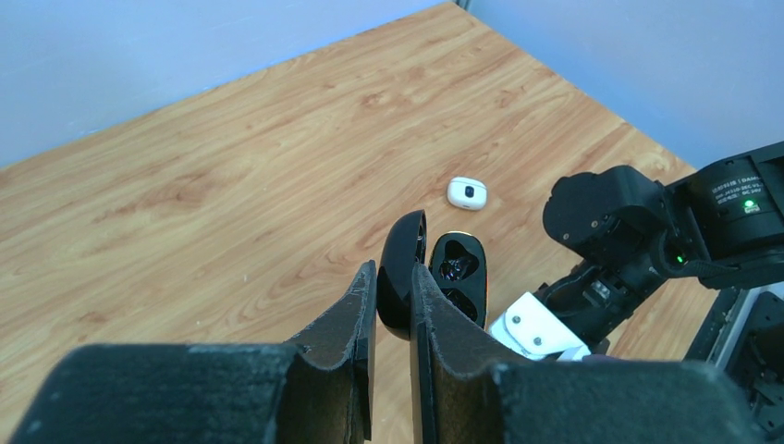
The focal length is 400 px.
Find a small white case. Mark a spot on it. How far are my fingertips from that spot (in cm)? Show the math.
Where the fingertips would meet: at (395, 272), depth ≈ 14.9 cm
Small white case: at (466, 190), depth ≈ 53.9 cm
Forward = object depth - fingertip depth = 53.9 - 14.9 = 39.0 cm
Right of the fingertips ≈ 9.2 cm
Down from the fingertips ≈ -6.5 cm
Distance = √(forward² + right² + down²) = √(39.0² + 9.2² + (-6.5)²) = 40.6 cm
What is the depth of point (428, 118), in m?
0.64
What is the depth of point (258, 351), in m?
0.03
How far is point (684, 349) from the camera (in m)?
0.49
